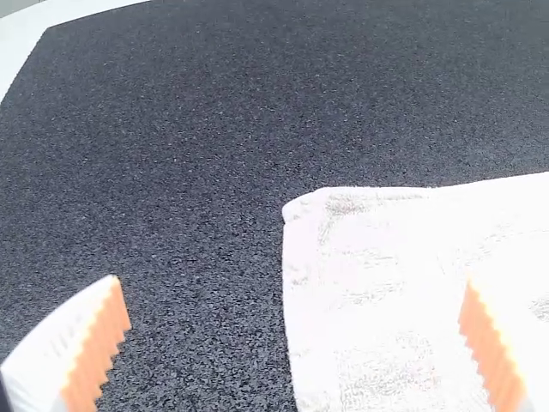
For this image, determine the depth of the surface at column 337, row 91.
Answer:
roughly 35.2 cm
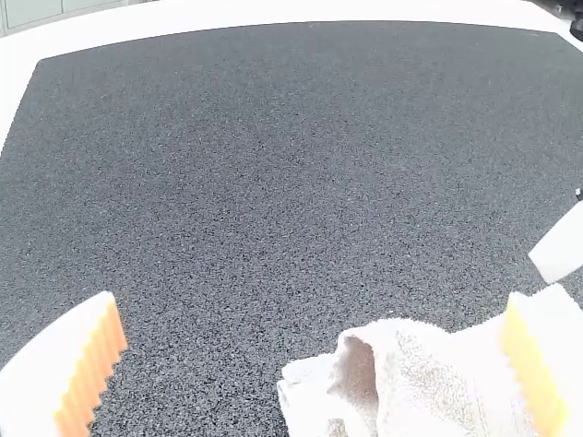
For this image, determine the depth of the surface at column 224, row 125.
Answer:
roughly 50.1 cm
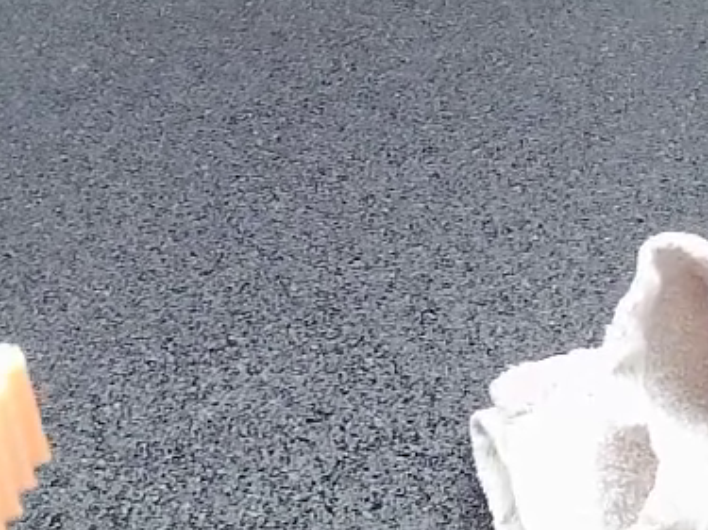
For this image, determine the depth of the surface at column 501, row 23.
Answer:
roughly 40.8 cm
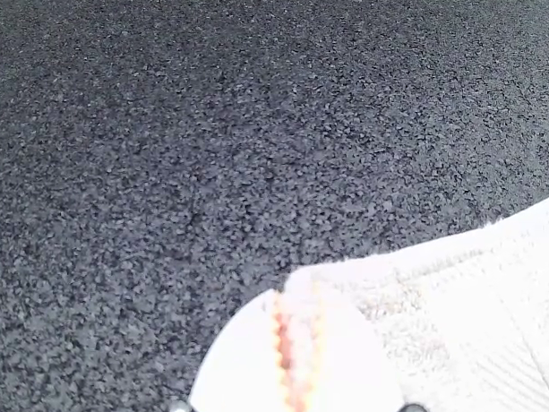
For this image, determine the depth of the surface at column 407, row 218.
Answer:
roughly 13.3 cm
